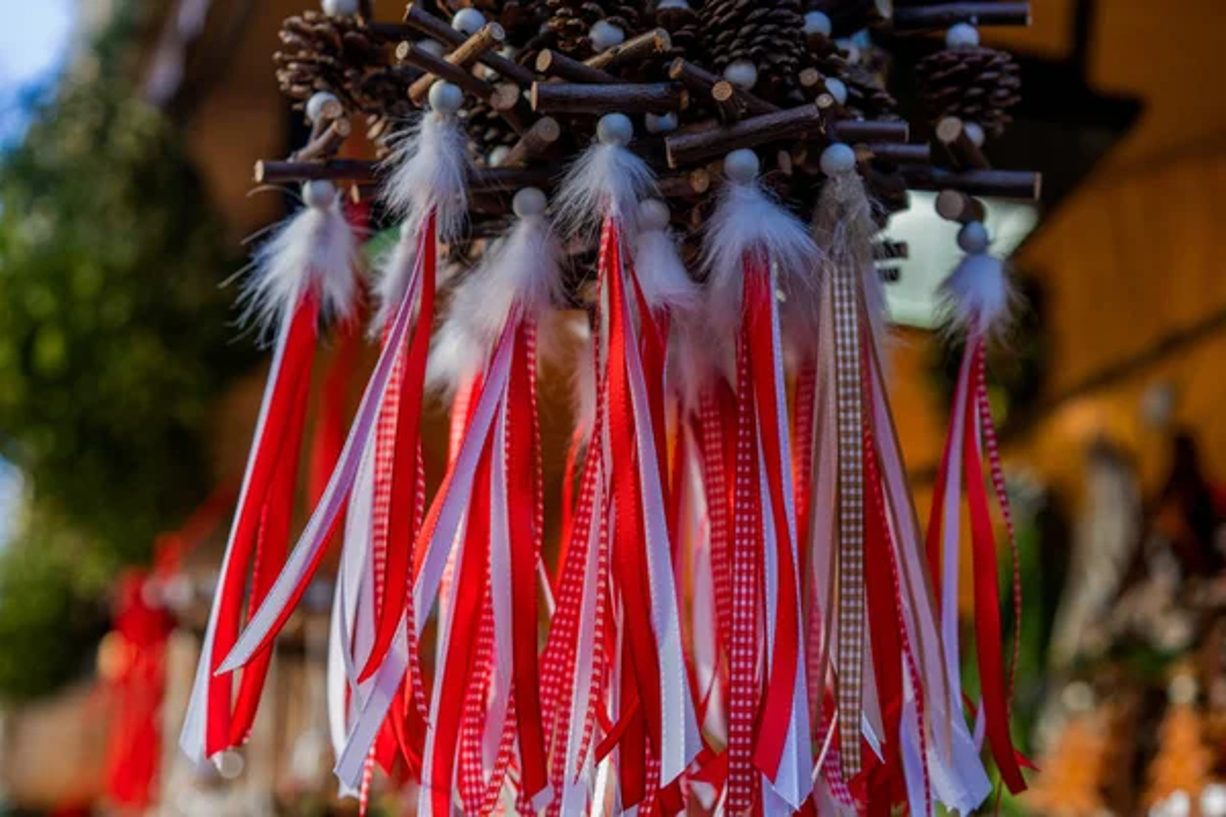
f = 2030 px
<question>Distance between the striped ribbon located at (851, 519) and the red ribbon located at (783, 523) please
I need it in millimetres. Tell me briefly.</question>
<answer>~40 mm</answer>
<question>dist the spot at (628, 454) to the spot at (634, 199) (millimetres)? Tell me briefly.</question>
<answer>My estimate is 110 mm.</answer>
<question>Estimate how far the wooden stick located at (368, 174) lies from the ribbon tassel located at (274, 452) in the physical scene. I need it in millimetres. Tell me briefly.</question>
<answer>About 140 mm, straight-line.</answer>
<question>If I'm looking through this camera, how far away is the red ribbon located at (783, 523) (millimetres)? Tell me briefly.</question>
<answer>875 mm, roughly.</answer>
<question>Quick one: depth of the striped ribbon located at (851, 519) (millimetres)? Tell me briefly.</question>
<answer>Maybe 899 mm.</answer>
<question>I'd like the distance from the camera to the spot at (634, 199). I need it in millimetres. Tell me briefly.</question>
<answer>That's 876 mm.</answer>
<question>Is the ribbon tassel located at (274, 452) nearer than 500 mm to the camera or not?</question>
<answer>Nope</answer>
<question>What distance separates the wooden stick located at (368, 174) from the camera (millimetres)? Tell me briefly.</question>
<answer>I'd estimate 956 mm.</answer>
